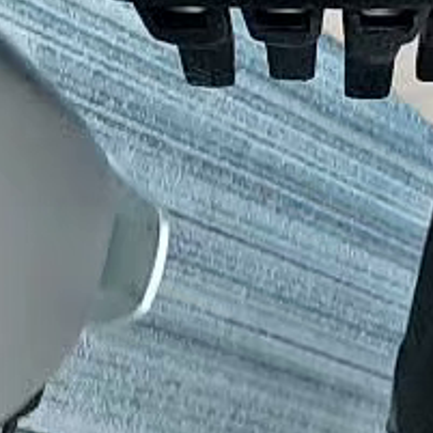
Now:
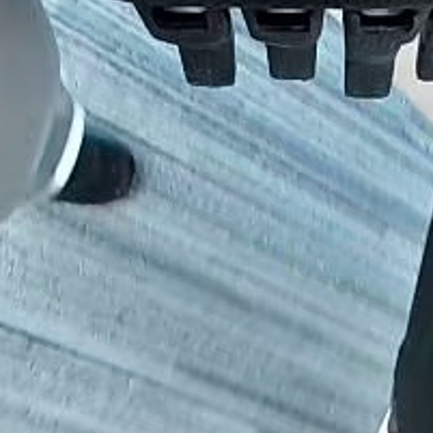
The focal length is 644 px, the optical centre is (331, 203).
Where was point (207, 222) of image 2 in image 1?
[223, 280]
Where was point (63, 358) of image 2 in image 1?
out of view
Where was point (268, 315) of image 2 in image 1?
[299, 376]
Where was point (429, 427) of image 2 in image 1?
on the gripper
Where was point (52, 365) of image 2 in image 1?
out of view
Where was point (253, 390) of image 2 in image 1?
out of view
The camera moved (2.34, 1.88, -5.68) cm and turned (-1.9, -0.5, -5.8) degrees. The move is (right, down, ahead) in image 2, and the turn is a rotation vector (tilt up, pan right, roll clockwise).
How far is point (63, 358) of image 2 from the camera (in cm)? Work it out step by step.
Match in image 1: out of view, so can't triangulate
Depth ≈ 52.6 cm
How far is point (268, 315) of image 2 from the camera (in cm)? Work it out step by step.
Match in image 1: (299, 376)
Lens distortion: small
With the camera's turn undone = (299, 376) rotated by (1.9, 0.5, 5.8) degrees = (289, 349)
Parallax in y = 349 - 315 = 34 px
Pixels from centre = 349 - 203 = 146 px
Depth = (focal length * move down - pixels from centre * move ahead) / parallax = (644 * 1.88 - 146 * (-5.68)) / 34 = (1210.72 - (-829.28)) / 34 = 2040 / 34 = 60.0 cm
